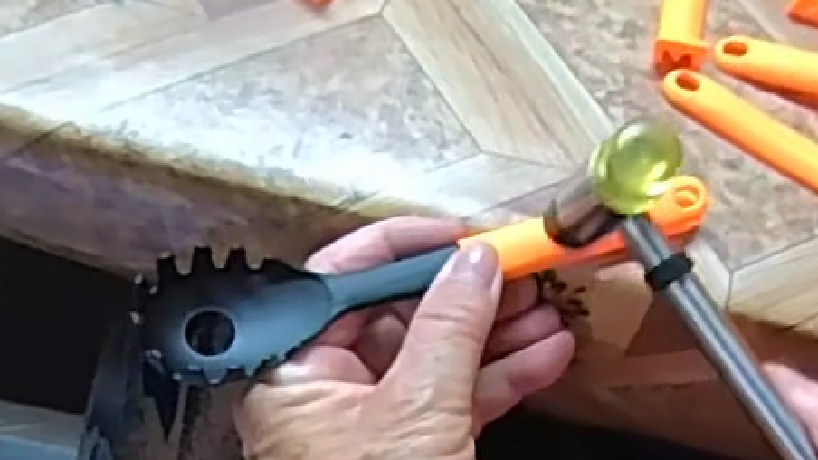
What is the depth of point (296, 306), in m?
0.301
